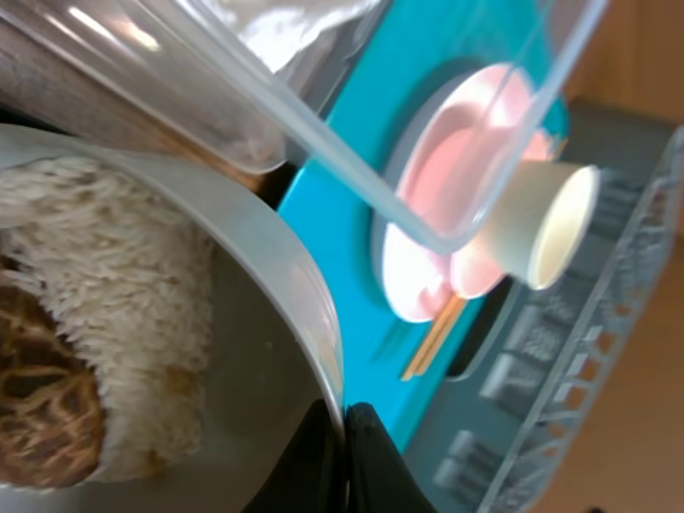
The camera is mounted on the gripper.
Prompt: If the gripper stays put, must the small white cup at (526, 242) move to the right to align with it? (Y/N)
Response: N

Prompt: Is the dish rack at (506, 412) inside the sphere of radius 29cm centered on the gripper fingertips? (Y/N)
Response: N

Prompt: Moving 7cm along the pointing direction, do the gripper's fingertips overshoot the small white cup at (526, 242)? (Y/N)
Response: N

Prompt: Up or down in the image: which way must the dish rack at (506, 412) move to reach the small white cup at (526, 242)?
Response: up

